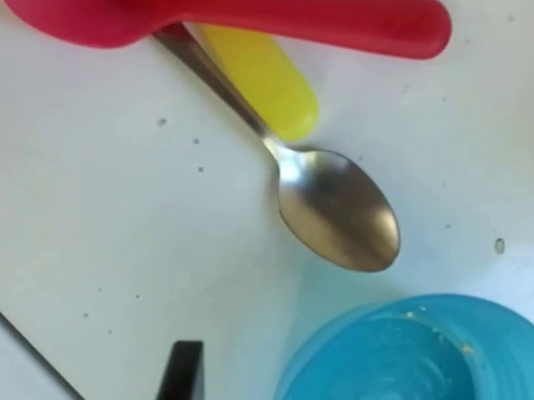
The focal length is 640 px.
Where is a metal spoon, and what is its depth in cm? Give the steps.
Location: (335, 209)
Opposite edges: (157, 31), (390, 264)
Apparent size = √((390 - 157)² + (264 - 31)²) = 330 px
Physical size ≈ 11.6 cm
Depth = focal length · physical size / apparent size = 640 · 11.6 / 330 = 22.5 cm
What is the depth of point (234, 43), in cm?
22.5
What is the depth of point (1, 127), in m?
0.224
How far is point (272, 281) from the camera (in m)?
0.251
